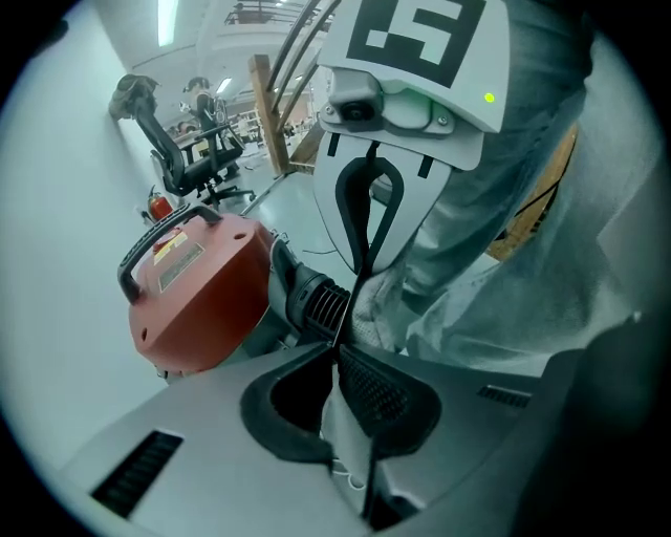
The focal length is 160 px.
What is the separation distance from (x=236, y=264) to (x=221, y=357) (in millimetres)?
92

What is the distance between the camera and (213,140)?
0.751 meters

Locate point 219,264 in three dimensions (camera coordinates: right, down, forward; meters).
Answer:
(-0.098, -0.002, 0.118)

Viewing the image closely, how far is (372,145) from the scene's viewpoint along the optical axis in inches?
3.68

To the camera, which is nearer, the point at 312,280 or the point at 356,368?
the point at 356,368

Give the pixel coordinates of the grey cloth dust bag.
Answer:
[504, 209]

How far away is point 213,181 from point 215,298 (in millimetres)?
1542

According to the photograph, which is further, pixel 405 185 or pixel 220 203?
pixel 220 203

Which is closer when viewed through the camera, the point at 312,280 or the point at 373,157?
the point at 373,157

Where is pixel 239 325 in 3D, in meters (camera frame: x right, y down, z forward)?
(-0.090, 0.055, 0.133)

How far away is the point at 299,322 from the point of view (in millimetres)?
149

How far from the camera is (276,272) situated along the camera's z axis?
0.132 meters

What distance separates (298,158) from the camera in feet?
4.487

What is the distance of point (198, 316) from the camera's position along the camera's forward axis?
0.328ft

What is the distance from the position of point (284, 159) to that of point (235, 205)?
2.275 feet

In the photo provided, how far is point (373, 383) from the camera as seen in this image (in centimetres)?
6.8

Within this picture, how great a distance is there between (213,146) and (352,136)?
132.3 cm

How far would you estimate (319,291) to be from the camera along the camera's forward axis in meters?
0.149
